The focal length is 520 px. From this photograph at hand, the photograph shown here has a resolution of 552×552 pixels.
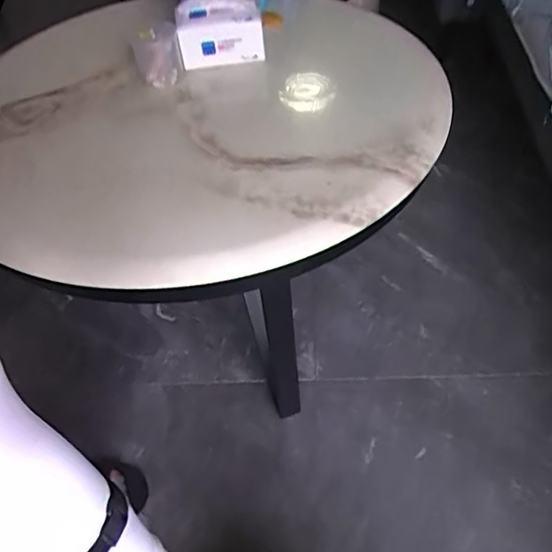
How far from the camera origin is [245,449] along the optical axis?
956 millimetres

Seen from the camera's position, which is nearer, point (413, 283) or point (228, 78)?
point (228, 78)

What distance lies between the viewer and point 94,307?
1.153 meters

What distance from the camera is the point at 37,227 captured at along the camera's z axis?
0.702m

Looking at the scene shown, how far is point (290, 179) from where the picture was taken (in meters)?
0.739

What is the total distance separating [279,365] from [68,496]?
0.518 metres

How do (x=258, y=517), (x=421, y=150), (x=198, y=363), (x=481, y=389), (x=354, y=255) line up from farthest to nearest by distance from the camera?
(x=354, y=255)
(x=198, y=363)
(x=481, y=389)
(x=258, y=517)
(x=421, y=150)

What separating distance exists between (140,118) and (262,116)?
11.93 inches

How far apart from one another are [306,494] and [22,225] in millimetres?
606

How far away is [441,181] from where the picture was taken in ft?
4.378

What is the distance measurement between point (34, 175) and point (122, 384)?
1.564 ft

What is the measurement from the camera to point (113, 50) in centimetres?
110.9

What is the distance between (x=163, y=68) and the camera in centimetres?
90.4

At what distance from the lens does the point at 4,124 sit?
0.889 m

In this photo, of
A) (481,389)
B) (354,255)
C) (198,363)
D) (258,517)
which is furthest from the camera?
(354,255)

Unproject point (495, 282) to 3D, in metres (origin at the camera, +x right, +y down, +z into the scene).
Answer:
(0.508, 0.016, 1.186)

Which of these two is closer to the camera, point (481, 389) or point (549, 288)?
point (481, 389)

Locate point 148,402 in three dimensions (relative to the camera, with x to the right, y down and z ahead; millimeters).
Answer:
(-252, 251, 1052)

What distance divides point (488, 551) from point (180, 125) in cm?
83.6

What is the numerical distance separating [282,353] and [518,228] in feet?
2.620

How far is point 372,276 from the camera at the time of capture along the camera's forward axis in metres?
1.187

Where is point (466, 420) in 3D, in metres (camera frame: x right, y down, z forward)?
(0.351, 0.266, 0.954)
